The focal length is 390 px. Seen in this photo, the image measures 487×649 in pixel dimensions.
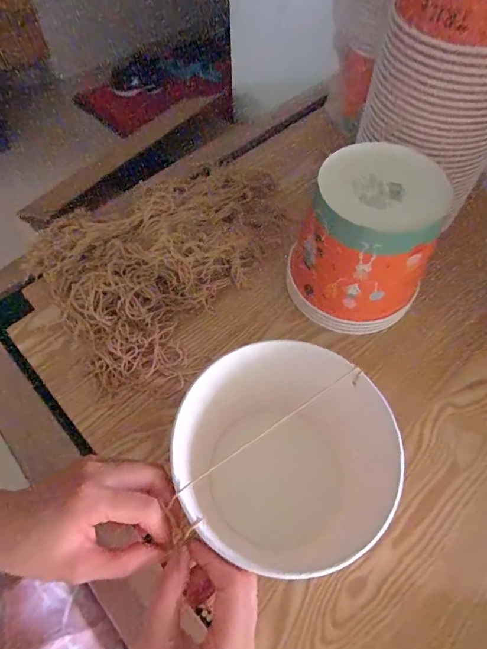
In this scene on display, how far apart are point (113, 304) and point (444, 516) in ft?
1.35

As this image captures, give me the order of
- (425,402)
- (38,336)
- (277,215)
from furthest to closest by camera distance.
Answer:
(277,215), (38,336), (425,402)

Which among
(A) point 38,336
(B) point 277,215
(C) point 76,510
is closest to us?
(C) point 76,510

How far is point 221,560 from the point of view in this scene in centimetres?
24.5

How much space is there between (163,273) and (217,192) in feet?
0.53

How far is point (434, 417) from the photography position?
423 millimetres

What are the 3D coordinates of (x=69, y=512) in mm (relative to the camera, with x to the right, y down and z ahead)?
(-106, 114, 236)

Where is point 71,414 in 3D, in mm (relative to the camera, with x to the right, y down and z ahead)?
(-189, 99, 425)

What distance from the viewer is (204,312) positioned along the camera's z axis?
483 mm

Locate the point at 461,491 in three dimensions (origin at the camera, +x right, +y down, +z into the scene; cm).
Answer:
(21.7, 16.6, 38.4)

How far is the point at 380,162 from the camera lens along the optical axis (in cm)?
38.9

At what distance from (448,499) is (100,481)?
0.33 meters

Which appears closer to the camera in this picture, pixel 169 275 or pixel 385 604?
pixel 385 604

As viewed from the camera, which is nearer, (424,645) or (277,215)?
(424,645)

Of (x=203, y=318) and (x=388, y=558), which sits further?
(x=203, y=318)

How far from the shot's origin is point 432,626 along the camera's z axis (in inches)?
13.14

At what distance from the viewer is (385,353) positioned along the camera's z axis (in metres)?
0.46

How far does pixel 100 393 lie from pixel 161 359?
77 mm

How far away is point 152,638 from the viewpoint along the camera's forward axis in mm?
230

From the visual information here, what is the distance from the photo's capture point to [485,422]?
1.378 feet

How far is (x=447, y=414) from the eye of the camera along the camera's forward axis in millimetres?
425

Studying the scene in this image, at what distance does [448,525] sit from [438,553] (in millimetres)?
28

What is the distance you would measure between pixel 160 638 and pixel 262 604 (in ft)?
0.46
